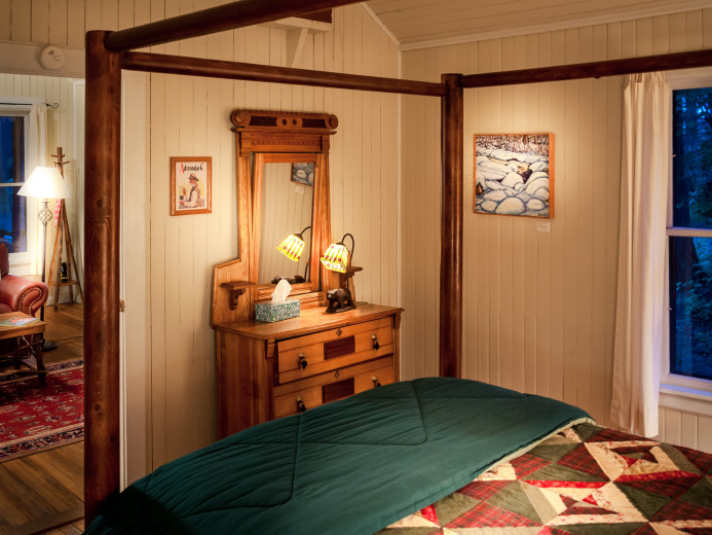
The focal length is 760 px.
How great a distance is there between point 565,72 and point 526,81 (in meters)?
0.17

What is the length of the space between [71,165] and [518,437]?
721cm

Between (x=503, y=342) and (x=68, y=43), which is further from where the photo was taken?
(x=503, y=342)

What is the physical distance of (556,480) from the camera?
2.21m

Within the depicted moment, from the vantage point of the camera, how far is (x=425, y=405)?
2.71 meters

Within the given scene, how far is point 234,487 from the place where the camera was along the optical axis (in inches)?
80.6

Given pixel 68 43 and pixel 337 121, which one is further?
pixel 337 121

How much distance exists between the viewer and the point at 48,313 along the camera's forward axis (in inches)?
323

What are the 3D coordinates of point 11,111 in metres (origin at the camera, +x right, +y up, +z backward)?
(-3.64, 1.65, -8.09)

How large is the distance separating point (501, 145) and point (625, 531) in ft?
9.82

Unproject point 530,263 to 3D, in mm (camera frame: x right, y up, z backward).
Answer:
(1028, 21, -4470)

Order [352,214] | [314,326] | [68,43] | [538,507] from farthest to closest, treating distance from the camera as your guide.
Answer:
1. [352,214]
2. [314,326]
3. [68,43]
4. [538,507]

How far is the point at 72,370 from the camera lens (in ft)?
20.9

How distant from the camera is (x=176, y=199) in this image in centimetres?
387

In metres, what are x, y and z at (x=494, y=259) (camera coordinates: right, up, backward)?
(0.84, 0.05, -4.63)

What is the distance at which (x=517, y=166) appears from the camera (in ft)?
14.7

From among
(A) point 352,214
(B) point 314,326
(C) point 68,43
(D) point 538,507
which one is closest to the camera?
(D) point 538,507

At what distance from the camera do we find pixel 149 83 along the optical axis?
12.2ft

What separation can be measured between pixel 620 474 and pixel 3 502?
3.10m

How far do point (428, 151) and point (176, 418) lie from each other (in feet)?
7.50

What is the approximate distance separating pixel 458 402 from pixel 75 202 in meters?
6.86

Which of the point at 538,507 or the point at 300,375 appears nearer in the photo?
the point at 538,507

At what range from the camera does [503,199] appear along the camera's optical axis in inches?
179
